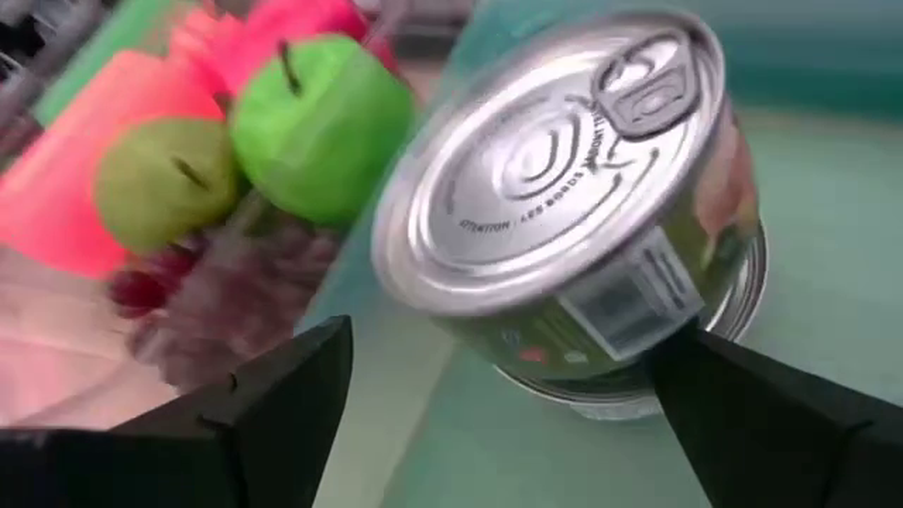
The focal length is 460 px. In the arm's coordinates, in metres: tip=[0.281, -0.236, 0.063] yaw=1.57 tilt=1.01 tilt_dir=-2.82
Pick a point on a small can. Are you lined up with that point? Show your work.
Small can: pixel (566, 227)
Where the gripper would land if lowered vertically: (497, 335)
Error right in the image ≈ 0.025 m
Error up in the image ≈ 0.005 m
Image right, in the arm's axes = (cos(yaw), sin(yaw)) = (cos(1.57), sin(1.57)) = (0.001, 1.000)
Image up, in the arm's axes = (-sin(yaw), cos(yaw)) = (-1.000, 0.001)
Move = error right × image right + error up × image up = 0.025 × (0.001, 1.000) + 0.005 × (-1.000, 0.001) = (-0.005, 0.025) m
New position = tip + move = (0.281, -0.236) + (-0.005, 0.025) = (0.276, -0.211) m
Distance to move = √((-0.005)² + 0.025²) = 0.025 m
Lined up (within 0.02 m)? 0.025 ≥ 0.02, so no
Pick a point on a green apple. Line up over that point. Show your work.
Green apple: pixel (325, 106)
Where the gripper would land if lowered vertically: (497, 335)
Error right in the image ≈ -0.060 m
Error up in the image ≈ 0.100 m
Image right, in the arm's axes = (cos(yaw), sin(yaw)) = (cos(1.57), sin(1.57)) = (0.001, 1.000)
Image up, in the arm's axes = (-sin(yaw), cos(yaw)) = (-1.000, 0.001)
Move = error right × image right + error up × image up = -0.060 × (0.001, 1.000) + 0.100 × (-1.000, 0.001) = (-0.100, -0.060) m
New position = tip + move = (0.281, -0.236) + (-0.100, -0.060) = (0.181, -0.296) m
Distance to move = √((-0.100)² + (-0.060)²) = 0.117 m
Already lined up (within 0.02 m)? 0.117 ≥ 0.02, so no
